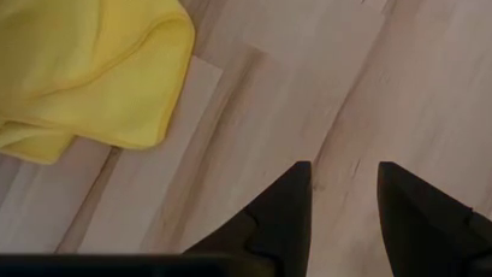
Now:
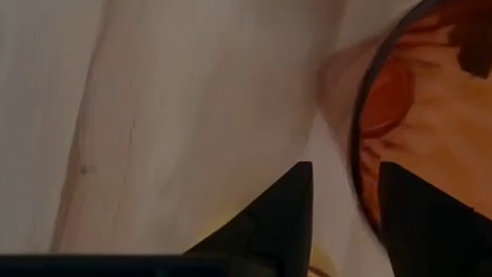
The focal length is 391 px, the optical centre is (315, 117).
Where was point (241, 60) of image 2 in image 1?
[455, 127]
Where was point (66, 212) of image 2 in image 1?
hidden
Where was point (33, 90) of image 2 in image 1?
[297, 120]
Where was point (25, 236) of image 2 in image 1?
hidden
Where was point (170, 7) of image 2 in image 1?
[410, 76]
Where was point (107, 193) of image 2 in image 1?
[329, 210]
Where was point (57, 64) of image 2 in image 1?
[319, 104]
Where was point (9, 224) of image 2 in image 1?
hidden
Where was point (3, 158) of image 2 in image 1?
[264, 166]
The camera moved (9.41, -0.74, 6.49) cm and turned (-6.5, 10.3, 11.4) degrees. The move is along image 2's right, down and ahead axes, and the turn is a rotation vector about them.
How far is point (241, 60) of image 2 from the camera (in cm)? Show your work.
Match in image 1: (455, 127)
Lens distortion: small
Corrected for the turn = (455, 127) rotated by (6.5, -10.3, -11.4) degrees = (376, 63)
Disparity in x = 376 - 241 = 135 px
Pixels from centre = 376 - 315 = 61 px
Depth = (focal length * move right - pixels from centre * move ahead) / disparity = (391 * 9.41 - 61 * 6.49) / 135 = (3679.31 - 395.89) / 135 = 3283.42 / 135 = 24.3 cm
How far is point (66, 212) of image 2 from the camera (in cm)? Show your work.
Match in image 1: hidden, so can't triangulate
Estimated depth: about 23.3 cm
